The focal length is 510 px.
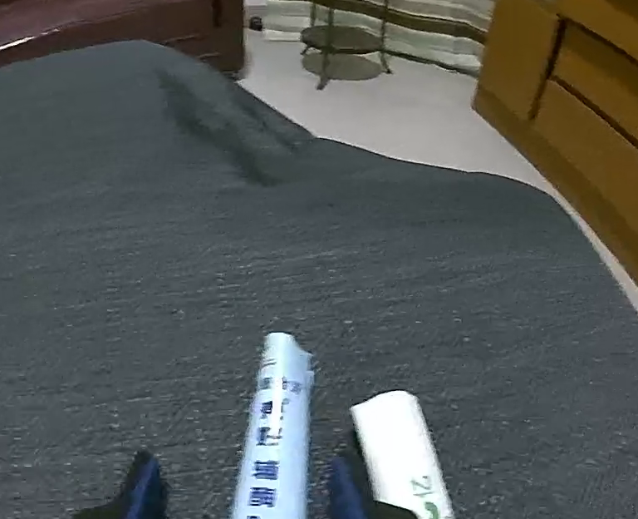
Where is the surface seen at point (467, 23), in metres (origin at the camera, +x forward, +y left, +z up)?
(1.796, -0.596, 0.931)

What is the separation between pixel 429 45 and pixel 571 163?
86.8 centimetres

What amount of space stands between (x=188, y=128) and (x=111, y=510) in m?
0.251

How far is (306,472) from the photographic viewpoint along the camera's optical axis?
0.117 m

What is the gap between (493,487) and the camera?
0.401ft

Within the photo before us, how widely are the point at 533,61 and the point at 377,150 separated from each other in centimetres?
54.7

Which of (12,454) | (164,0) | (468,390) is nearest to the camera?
(12,454)

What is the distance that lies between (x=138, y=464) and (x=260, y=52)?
1986 millimetres

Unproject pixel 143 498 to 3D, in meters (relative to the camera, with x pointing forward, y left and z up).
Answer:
(0.091, 0.035, -0.048)

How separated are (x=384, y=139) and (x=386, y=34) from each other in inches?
27.33

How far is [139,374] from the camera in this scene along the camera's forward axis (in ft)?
0.445

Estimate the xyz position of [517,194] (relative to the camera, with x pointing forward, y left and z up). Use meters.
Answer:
(0.229, -0.095, 0.033)

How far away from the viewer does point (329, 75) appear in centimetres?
173.4

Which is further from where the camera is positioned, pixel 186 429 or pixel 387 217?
pixel 387 217

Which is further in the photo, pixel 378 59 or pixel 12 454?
pixel 378 59

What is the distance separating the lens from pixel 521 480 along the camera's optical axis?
4.90 inches

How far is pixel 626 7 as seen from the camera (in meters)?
0.913

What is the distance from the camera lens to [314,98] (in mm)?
1608

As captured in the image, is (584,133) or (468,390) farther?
(584,133)

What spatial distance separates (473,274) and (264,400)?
9.4 cm

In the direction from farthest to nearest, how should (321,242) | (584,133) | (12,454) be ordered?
(584,133)
(321,242)
(12,454)

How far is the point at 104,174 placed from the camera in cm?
24.6

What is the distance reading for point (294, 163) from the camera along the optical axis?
297 mm
